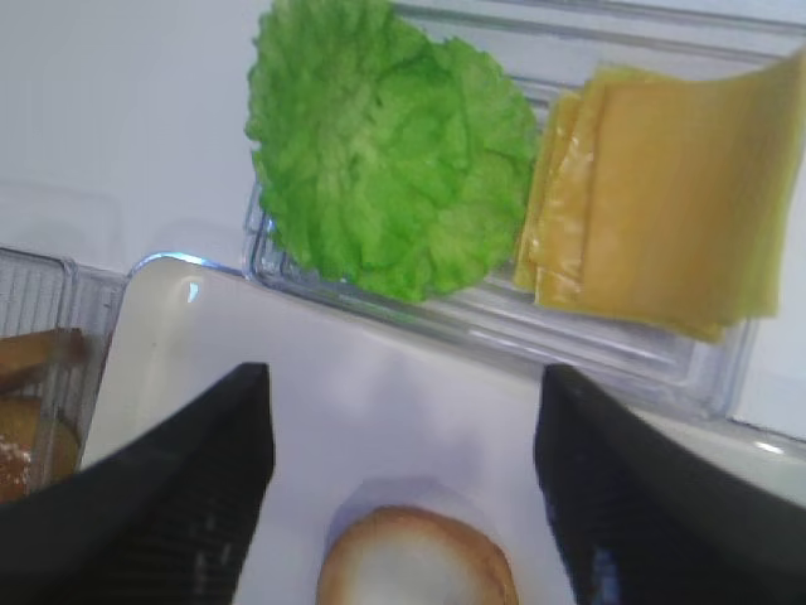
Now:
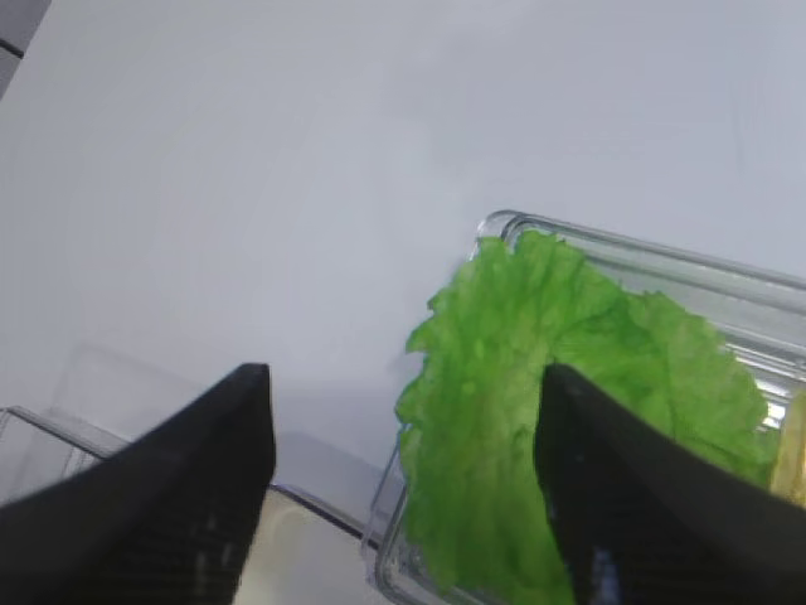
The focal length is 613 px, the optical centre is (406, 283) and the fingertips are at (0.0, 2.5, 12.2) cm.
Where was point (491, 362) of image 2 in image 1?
[320, 91]
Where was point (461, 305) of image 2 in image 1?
[282, 31]
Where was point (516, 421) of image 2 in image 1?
[351, 149]
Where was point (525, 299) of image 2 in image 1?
[345, 43]
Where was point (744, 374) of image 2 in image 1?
[519, 95]
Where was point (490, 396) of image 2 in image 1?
[324, 122]
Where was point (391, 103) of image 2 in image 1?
out of view
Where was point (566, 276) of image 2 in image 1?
[379, 25]
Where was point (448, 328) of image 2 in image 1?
[273, 49]
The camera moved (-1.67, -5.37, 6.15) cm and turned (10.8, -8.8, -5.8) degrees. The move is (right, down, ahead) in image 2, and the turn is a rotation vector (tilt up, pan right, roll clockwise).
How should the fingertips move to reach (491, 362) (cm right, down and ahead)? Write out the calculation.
In image 1: (320, 91)
Lens distortion: small
With the camera's turn undone = (320, 91) rotated by (-10.8, 8.8, 5.8) degrees = (430, 211)
Disparity in y = 211 - 362 = -151 px
Pixels from centre = 211 - 283 = -72 px
Depth = (focal length * move down - pixels from centre * move ahead) / disparity = (613 * (-5.37) - (-72) * 6.15) / (-151) = (-3291.81 - (-442.8)) / (-151) = -2849.01 / (-151) = 18.9 cm
Right of the camera = (x - centre x) * depth / focal length = (491 - 406) * 18.9 / 613 = 2.6 cm
Down from the camera = (y - centre y) * depth / focal length = (362 - 283) * 18.9 / 613 = 2.4 cm
Offset = (right, down, depth) - fingertips = (2.6, 2.4, 18.9) - (0.0, 2.5, 12.2) = (2.6, -0.1, 6.7) cm
Between the fingers? no
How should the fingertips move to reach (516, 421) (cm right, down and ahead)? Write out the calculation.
In image 1: (351, 149)
Lens distortion: small
With the camera's turn undone = (351, 149) rotated by (-10.8, 8.8, 5.8) degrees = (453, 267)
Disparity in y = 267 - 421 = -154 px
Pixels from centre = 267 - 283 = -16 px
Depth = (focal length * move down - pixels from centre * move ahead) / disparity = (613 * (-5.37) - (-16) * 6.15) / (-154) = (-3291.81 - (-98.4)) / (-154) = -3193.41 / (-154) = 20.7 cm
Right of the camera = (x - centre x) * depth / focal length = (516 - 406) * 20.7 / 613 = 3.7 cm
Down from the camera = (y - centre y) * depth / focal length = (421 - 283) * 20.7 / 613 = 4.7 cm
Offset = (right, down, depth) - fingertips = (3.7, 4.7, 20.7) - (0.0, 2.5, 12.2) = (3.7, 2.2, 8.5) cm
Between the fingers? no
